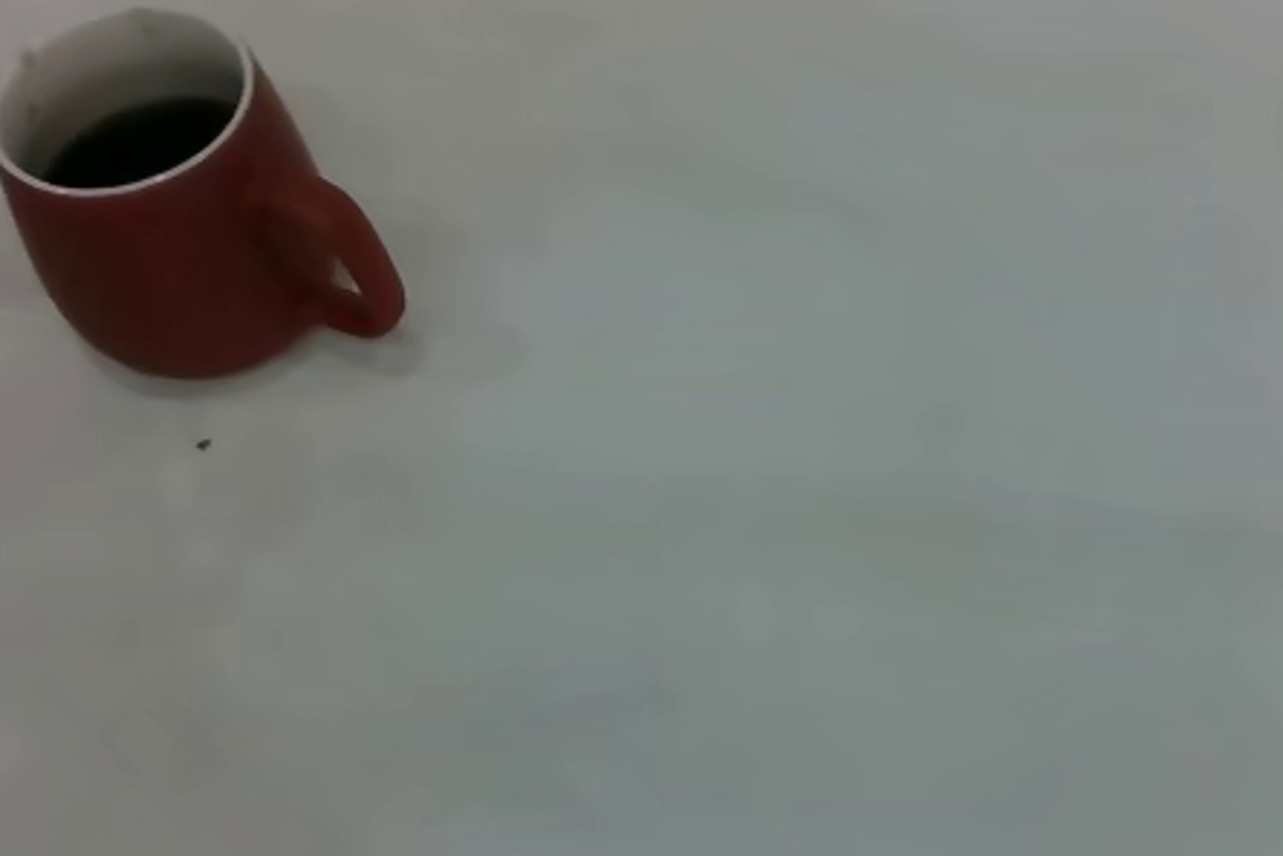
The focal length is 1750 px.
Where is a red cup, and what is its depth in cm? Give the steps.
Position in the image: (154, 232)
Opposite edges: (47, 288), (300, 136)
Apparent size = √((300 − 47)² + (288 − 136)²) = 295 px
Actual size ≈ 8.1 cm
Depth = focal length × actual size ÷ apparent size = 1750 × 8.1 ÷ 295 = 48.1 cm
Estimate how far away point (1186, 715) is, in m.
0.47
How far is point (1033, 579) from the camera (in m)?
0.49
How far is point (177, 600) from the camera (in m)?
0.49
